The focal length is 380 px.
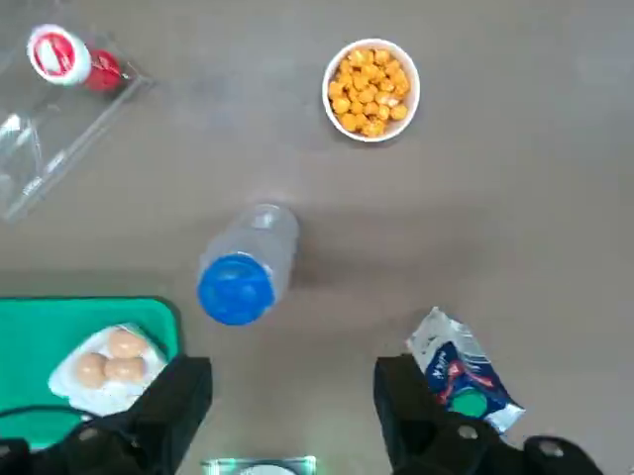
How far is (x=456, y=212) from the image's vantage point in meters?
0.560

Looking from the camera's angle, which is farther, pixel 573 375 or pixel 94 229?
pixel 573 375

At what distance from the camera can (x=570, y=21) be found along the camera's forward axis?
0.494m

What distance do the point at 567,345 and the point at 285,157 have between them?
54.1 centimetres

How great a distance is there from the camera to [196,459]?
672 mm

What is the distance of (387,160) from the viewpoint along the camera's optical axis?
0.540m

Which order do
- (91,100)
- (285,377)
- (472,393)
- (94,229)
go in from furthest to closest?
(285,377) > (94,229) > (91,100) > (472,393)

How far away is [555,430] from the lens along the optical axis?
2.173 feet

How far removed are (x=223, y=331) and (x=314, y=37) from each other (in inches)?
17.63

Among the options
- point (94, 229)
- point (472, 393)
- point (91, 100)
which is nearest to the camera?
point (472, 393)

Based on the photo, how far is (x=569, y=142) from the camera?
0.534m

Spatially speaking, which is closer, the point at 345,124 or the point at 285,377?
the point at 345,124

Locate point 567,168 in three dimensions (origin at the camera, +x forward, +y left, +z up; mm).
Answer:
(544, -354, 105)

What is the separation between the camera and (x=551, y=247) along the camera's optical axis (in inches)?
22.64

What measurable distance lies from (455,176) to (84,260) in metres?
0.562

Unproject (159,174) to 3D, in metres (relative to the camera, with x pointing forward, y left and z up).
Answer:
(0.542, 0.227, 0.095)

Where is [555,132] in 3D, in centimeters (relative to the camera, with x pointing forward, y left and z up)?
(53.0, -32.8, 15.3)

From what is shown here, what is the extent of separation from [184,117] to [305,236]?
235 millimetres

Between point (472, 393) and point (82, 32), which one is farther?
point (82, 32)

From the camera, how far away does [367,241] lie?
57.1cm

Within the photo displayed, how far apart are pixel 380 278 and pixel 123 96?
0.444 m

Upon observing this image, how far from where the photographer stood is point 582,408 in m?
0.650

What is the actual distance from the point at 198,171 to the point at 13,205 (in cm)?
27.8
